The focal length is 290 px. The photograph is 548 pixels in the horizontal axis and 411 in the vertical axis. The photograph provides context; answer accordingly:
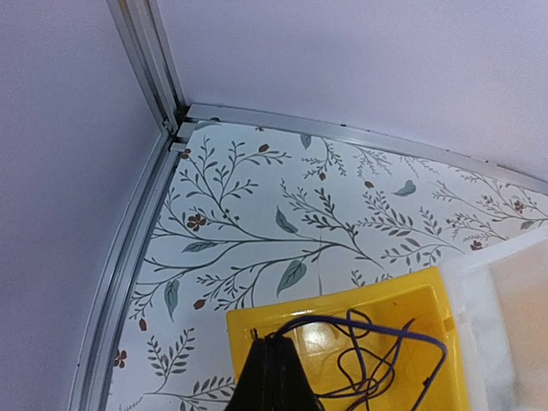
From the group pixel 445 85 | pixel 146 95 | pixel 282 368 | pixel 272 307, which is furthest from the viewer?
pixel 146 95

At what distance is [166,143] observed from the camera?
31.0 centimetres

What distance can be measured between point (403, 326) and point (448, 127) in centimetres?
22.1

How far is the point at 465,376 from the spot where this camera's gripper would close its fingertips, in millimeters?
117

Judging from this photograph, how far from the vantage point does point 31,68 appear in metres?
0.132

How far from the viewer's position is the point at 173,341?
0.646ft

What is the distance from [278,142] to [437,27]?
180mm

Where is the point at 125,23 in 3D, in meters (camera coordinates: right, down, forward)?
(-0.128, -0.156, 0.201)

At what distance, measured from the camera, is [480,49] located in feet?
0.589

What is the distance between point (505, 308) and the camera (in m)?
0.192

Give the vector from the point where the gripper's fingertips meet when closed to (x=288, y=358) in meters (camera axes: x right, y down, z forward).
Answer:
(0.005, -0.006, -0.016)

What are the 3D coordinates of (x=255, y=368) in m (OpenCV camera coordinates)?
(-0.004, 0.046, 0.072)

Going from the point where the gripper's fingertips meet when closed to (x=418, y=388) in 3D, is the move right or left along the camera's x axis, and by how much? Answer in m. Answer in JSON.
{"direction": "right", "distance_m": 0.097}

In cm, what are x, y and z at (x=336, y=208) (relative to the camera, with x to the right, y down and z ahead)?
(5.6, 0.6, 24.6)

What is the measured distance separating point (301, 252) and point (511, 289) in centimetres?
19.4

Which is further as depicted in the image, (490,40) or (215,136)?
(215,136)

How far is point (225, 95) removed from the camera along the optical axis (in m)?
0.306

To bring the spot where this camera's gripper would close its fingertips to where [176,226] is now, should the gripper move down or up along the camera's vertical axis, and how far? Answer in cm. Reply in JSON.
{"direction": "up", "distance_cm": 3.1}

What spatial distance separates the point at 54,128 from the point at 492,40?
1.157 ft

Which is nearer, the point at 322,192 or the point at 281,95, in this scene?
the point at 322,192

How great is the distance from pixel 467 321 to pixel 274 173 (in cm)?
19.4

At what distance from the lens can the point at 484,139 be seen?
0.870ft

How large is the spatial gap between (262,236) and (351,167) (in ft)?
0.348

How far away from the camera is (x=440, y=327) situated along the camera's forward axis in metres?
0.130

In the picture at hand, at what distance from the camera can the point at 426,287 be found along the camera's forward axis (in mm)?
140

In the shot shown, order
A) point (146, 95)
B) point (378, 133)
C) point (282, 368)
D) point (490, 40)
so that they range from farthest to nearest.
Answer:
1. point (378, 133)
2. point (146, 95)
3. point (490, 40)
4. point (282, 368)

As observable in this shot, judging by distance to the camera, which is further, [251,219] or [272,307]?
[251,219]
